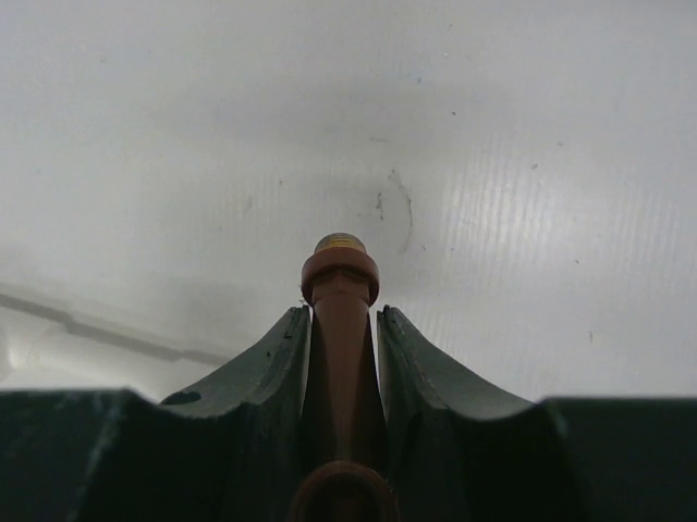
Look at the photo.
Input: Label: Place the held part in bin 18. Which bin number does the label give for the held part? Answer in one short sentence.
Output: The label says bin 18.
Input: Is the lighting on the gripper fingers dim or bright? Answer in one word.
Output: Dim
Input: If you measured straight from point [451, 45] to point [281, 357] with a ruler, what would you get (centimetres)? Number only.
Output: 19.6
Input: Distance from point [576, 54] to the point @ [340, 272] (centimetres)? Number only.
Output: 17.5
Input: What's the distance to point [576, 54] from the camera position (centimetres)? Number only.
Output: 21.2
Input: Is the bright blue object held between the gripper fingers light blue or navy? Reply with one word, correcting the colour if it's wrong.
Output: Brown
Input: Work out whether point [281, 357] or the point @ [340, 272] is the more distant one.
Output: point @ [340, 272]
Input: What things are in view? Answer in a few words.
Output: Gripper fingers, a brown object with a collar, a scuffed white surface
